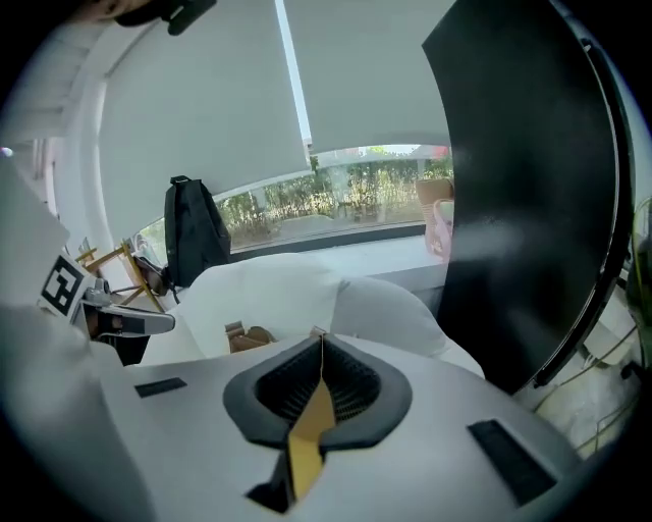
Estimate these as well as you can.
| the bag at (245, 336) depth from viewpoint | 264mm |
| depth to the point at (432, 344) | 238mm |
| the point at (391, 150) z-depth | 596mm |
